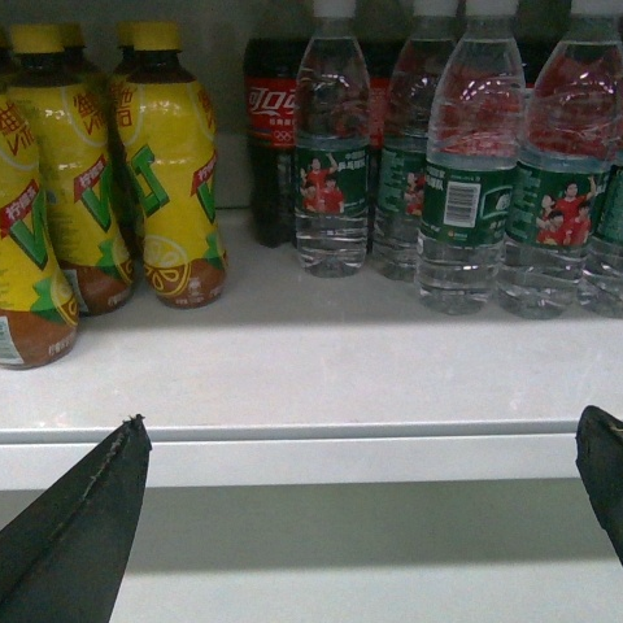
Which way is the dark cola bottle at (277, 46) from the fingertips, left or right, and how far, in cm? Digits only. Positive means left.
4
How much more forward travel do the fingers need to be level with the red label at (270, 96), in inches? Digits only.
16
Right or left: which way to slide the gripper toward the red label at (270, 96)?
left
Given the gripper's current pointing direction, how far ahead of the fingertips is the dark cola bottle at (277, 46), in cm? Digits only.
41
